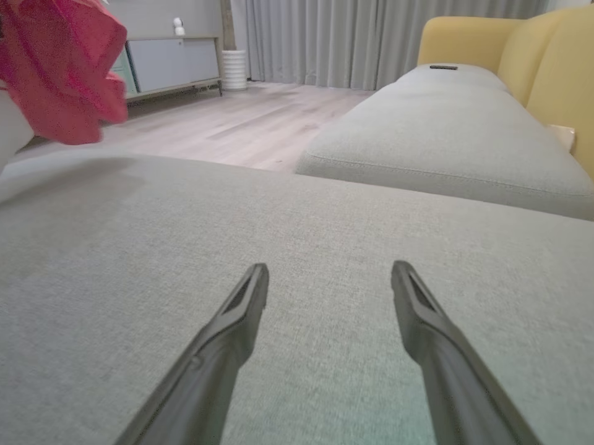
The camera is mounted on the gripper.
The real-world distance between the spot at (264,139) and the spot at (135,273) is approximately 1.75 m.
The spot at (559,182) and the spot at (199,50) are 2.98 m apart.
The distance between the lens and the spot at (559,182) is 0.46 m.
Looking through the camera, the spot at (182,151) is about 1.71 m away.
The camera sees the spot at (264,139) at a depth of 1.89 m.
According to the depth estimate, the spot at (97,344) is 0.18 m from the camera.
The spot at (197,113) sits 2.51 m from the camera.
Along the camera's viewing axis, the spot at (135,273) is 0.23 m out.
